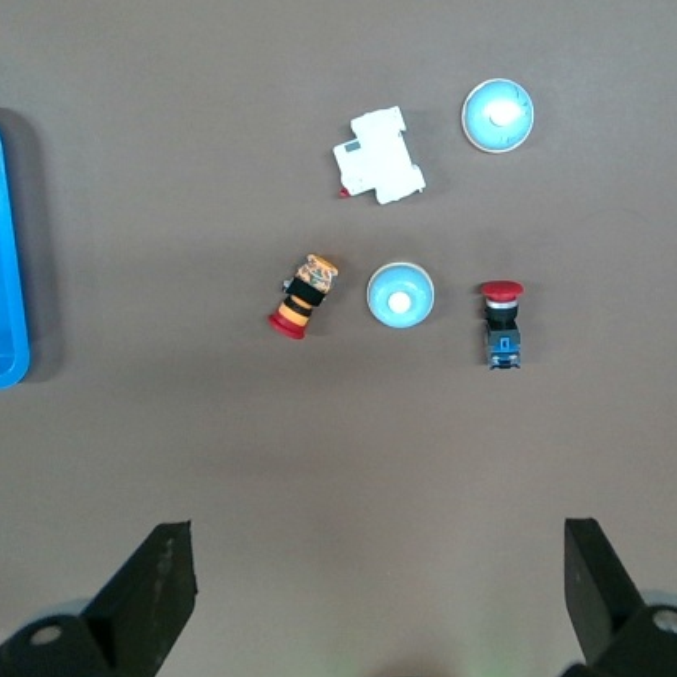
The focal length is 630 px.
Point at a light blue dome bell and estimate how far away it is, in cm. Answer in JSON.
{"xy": [498, 108], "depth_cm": 53.5}
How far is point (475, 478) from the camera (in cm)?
65.4
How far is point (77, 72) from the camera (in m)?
0.567
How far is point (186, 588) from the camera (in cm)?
14.5
